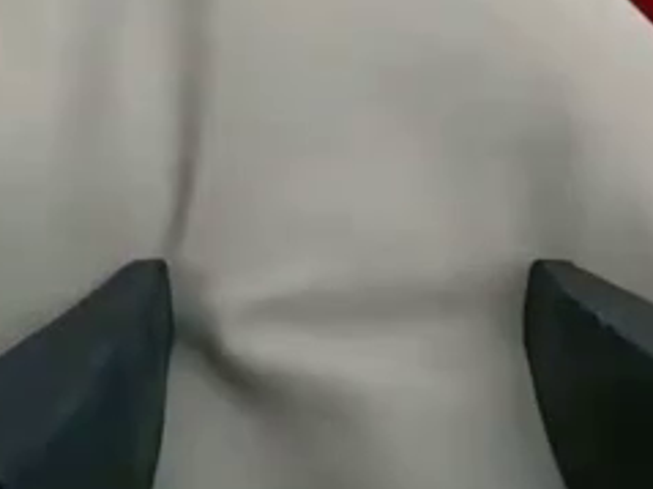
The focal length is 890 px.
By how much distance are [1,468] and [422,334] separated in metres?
0.062

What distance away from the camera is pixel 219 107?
11.2cm

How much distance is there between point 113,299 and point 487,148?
5.4cm

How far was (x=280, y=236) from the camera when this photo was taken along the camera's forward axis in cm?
11.0

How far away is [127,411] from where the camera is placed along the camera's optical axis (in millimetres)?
83

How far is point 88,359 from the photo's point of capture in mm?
78

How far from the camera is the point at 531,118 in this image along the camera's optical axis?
0.118 meters

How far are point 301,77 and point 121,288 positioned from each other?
39 millimetres

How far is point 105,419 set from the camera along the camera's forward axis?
7.6 centimetres

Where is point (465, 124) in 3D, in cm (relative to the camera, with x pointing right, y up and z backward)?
(1.8, 1.6, -11.8)

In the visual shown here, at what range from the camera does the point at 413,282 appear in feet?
0.370

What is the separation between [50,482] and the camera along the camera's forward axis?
64 millimetres

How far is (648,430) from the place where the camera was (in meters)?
0.083

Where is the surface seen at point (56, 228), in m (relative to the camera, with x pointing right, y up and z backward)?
(-0.032, 0.002, -0.104)

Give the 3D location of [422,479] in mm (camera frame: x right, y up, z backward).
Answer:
(11, -27, -105)

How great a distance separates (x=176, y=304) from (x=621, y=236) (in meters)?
0.058

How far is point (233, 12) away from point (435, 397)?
55mm

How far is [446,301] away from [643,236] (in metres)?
0.028
